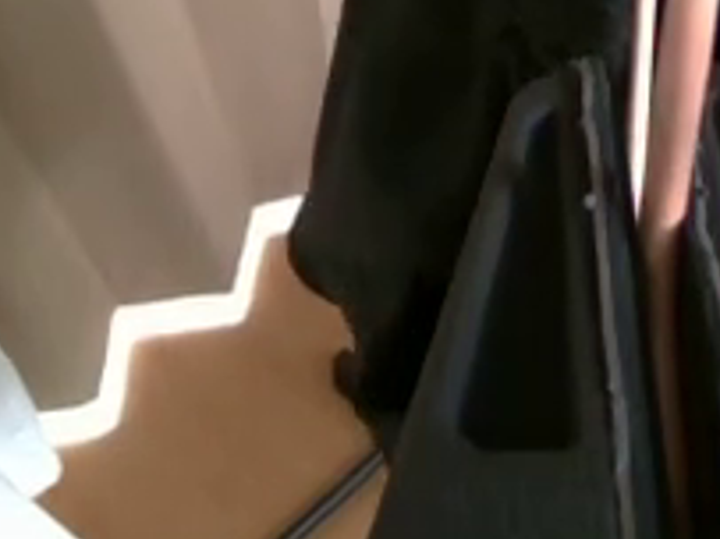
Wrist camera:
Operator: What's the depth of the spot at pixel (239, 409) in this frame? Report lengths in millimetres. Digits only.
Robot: 1335
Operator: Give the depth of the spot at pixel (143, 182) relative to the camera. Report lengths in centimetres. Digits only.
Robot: 124.1
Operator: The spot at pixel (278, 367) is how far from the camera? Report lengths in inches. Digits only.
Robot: 53.6
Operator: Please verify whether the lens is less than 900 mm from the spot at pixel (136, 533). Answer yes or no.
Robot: no
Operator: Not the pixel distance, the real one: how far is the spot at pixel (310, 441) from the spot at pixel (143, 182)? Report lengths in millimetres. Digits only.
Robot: 331
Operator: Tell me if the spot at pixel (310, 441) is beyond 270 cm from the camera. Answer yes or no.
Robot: no
